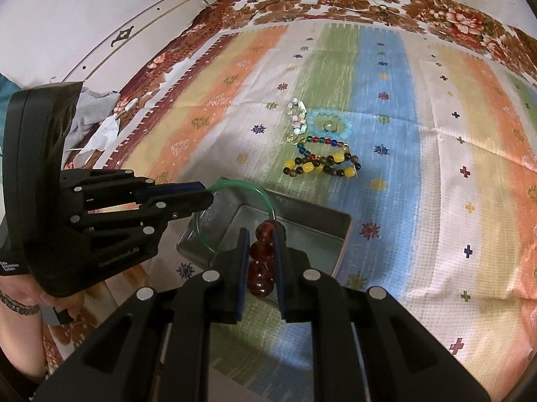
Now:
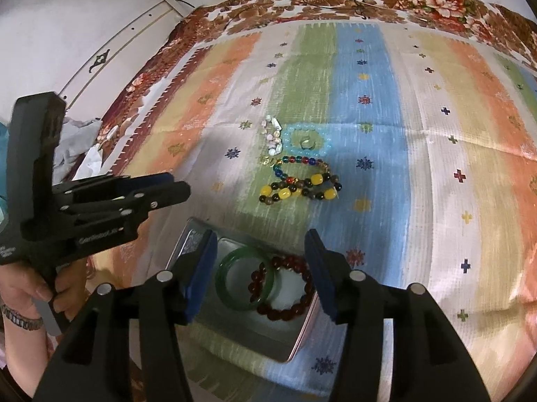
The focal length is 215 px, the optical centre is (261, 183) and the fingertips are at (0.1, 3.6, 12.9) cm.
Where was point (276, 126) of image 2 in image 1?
[301, 109]
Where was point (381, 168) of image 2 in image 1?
[395, 156]
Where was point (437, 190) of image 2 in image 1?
[444, 181]
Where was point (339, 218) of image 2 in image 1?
[357, 194]
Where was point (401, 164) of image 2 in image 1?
[413, 155]
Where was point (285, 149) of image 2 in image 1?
[309, 130]
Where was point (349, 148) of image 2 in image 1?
[367, 136]
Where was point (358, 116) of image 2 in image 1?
[377, 110]
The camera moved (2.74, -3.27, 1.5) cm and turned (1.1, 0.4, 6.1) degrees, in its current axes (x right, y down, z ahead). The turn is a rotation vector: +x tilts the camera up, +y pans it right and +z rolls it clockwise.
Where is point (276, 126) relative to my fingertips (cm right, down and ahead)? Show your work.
In image 1: (301, 109)
Lens distortion: too large to triangulate
Depth by eye ≈ 31.1 cm
Right of the camera ≈ 2.1 cm
Down from the camera ≈ -8.5 cm
Offset = (right, down, depth) - fingertips = (2.1, -8.5, 31.1) - (0.1, 3.6, 12.9) = (2.0, -12.1, 18.2) cm
Between the fingers? no
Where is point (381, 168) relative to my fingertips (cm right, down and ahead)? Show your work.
In image 1: (395, 156)
Lens distortion: too large to triangulate
Depth by eye ≈ 23.3 cm
Right of the camera ≈ 14.6 cm
Down from the camera ≈ -1.8 cm
Offset = (right, down, depth) - fingertips = (14.6, -1.8, 23.3) - (0.1, 3.6, 12.9) = (14.5, -5.4, 10.4) cm
Between the fingers? no
